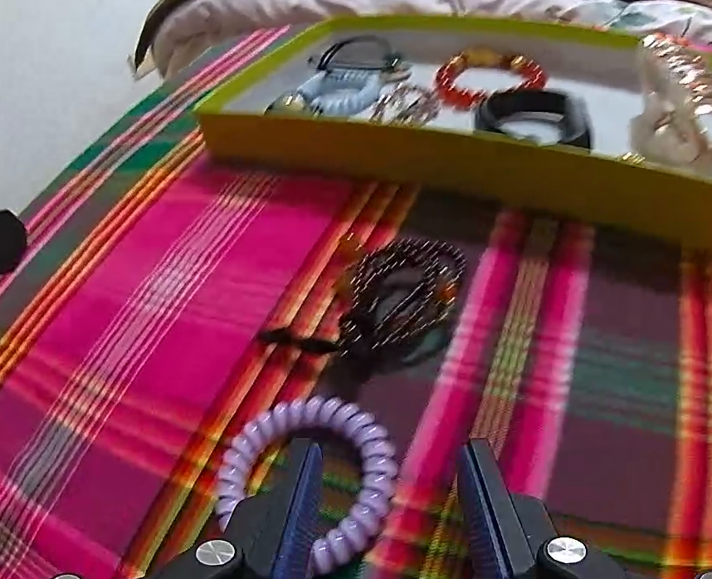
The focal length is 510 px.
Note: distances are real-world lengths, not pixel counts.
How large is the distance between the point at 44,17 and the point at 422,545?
1.530 meters

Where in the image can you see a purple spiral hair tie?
(376, 463)

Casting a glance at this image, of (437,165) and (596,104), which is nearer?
(437,165)

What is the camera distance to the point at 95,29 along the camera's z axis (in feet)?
4.041

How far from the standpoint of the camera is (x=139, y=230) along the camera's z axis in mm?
245

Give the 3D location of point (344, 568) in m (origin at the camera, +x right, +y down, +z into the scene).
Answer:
(-0.004, 0.071, 0.117)

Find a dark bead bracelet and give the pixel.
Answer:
(407, 287)

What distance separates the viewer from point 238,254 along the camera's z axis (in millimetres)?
213

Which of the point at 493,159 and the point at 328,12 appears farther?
the point at 328,12

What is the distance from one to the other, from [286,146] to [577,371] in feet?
0.555

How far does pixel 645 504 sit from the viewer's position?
4.32 inches

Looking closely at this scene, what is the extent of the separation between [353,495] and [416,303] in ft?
0.213

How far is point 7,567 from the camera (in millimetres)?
127

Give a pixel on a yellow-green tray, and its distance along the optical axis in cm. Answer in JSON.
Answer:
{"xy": [472, 159], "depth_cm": 19.2}

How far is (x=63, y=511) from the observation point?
0.141 metres

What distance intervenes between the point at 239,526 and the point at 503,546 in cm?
4.7

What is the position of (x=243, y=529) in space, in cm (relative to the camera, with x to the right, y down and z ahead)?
(-2.1, 4.3, 8.3)

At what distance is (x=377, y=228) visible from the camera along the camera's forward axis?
0.207m

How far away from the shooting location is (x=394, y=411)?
14.7 cm

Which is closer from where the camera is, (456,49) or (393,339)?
(393,339)
